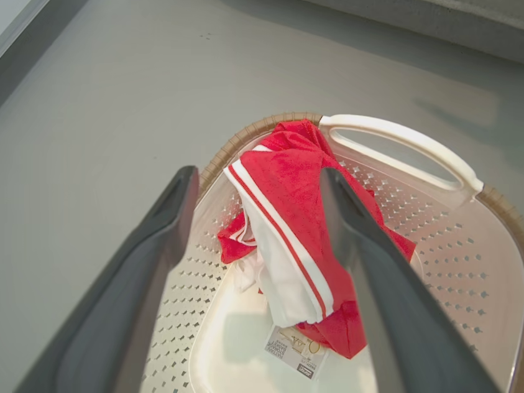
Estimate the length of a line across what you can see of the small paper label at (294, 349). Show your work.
True span ≈ 5.7 cm
Edges: (270, 334), (320, 365)
Apparent span = √((320 - 270)² + (365 - 334)²) = 59 px
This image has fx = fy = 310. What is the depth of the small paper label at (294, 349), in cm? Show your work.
Distance from the camera = focal length · true span / apparent span = 310 · 5.7 / 59 = 29.9 cm
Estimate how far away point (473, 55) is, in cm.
39.2
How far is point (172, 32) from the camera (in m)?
0.481
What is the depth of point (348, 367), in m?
0.291
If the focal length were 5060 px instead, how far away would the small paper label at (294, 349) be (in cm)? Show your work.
Distance from the camera = focal length · true span / apparent span = 5060 · 5.7 / 59 = 488.8 cm
